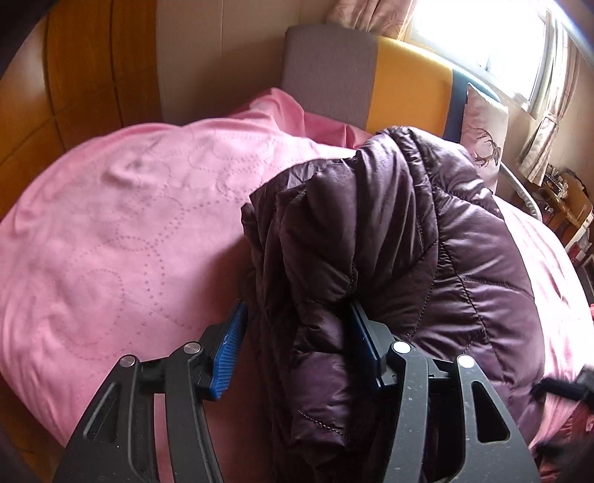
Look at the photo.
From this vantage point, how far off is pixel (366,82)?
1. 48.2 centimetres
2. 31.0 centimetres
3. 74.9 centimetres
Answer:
3. 74.9 centimetres
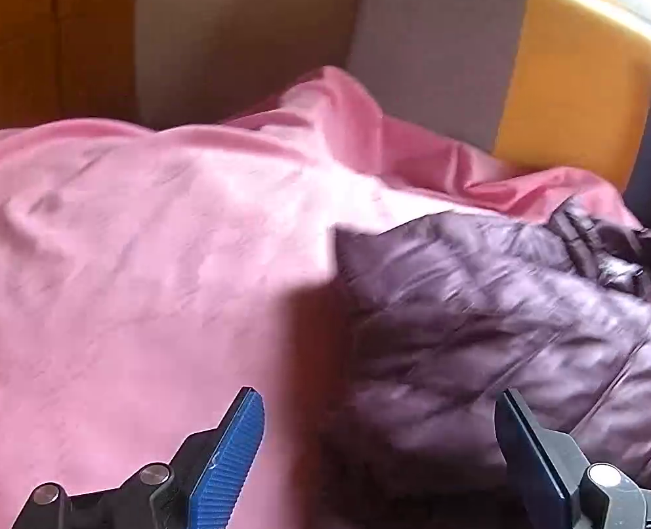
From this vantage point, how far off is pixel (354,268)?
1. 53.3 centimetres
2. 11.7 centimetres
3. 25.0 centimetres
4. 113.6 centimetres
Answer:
3. 25.0 centimetres
